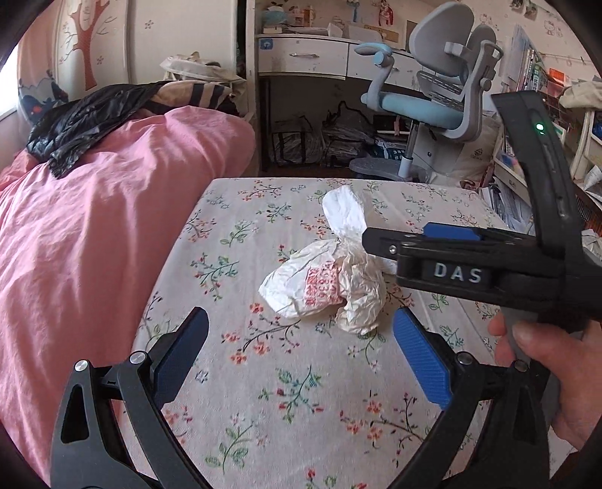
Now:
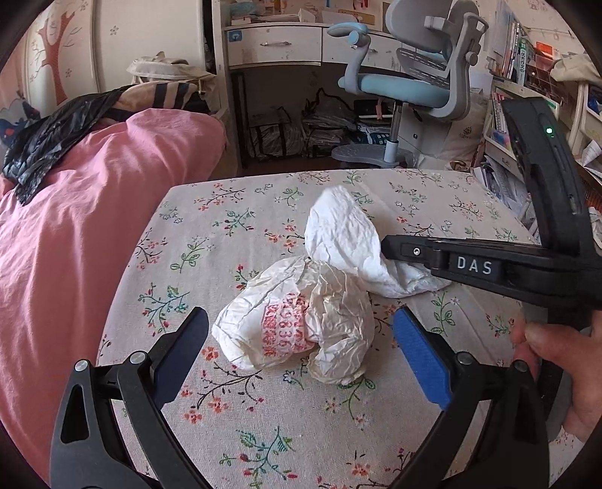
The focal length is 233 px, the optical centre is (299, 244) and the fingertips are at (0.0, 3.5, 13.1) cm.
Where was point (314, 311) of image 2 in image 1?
[345, 273]
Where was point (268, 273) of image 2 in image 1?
[307, 249]
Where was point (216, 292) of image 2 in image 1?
[261, 263]
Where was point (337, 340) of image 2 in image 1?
[360, 297]
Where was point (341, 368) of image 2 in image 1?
[362, 317]
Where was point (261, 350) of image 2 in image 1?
[304, 300]
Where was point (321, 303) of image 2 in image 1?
[350, 269]
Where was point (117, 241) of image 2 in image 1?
[167, 217]
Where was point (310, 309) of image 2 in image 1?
[342, 272]
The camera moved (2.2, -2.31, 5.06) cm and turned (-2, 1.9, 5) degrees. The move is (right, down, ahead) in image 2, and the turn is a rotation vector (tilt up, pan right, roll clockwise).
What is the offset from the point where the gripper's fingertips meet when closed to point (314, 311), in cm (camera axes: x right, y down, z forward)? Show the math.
Same point in image 1: (345, 273)
Lens distortion: small
With the camera's turn undone = (345, 273) rotated by (2, -1.9, -5) degrees = (339, 261)
Disparity in y = 261 − 311 = -50 px
Pixels from centre = 261 − 244 = 17 px
Depth = (focal length × move down − pixels from centre × move ahead) / disparity = (233 × (-2.31) − 17 × 5.06) / (-50) = (-538.23 − 86.02) / (-50) = -624.25 / (-50) = 12.5 cm
Right of the camera = (x − centre x) × depth / focal length = (314 − 299) × 12.5 / 233 = 0.8 cm
Down from the camera = (y − centre y) × depth / focal length = (311 − 244) × 12.5 / 233 = 3.6 cm
From the fingertips = (right, down, depth) − fingertips = (0.8, 3.6, 12.5) − (0.0, 3.5, 13.1) = (0.8, 0.1, -0.6) cm
Is that point where the fingertips would close? yes
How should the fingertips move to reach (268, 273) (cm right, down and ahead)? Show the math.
Same point in image 1: (307, 249)
Lens distortion: small
With the camera's turn undone = (307, 249) rotated by (2, -1.9, -5) degrees = (299, 240)
Disparity in y = 240 − 273 = -33 px
Pixels from centre = 240 − 244 = -4 px
Depth = (focal length × move down − pixels from centre × move ahead) / disparity = (233 × (-2.31) − (-4) × 5.06) / (-33) = (-538.23 − (-20.24)) / (-33) = -517.99 / (-33) = 15.7 cm
Right of the camera = (x − centre x) × depth / focal length = (268 − 299) × 15.7 / 233 = -2.1 cm
Down from the camera = (y − centre y) × depth / focal length = (273 − 244) × 15.7 / 233 = 2.0 cm
From the fingertips = (right, down, depth) − fingertips = (-2.1, 2.0, 15.7) − (0.0, 3.5, 13.1) = (-2.1, -1.5, 2.6) cm
Is that point where the fingertips would close? no
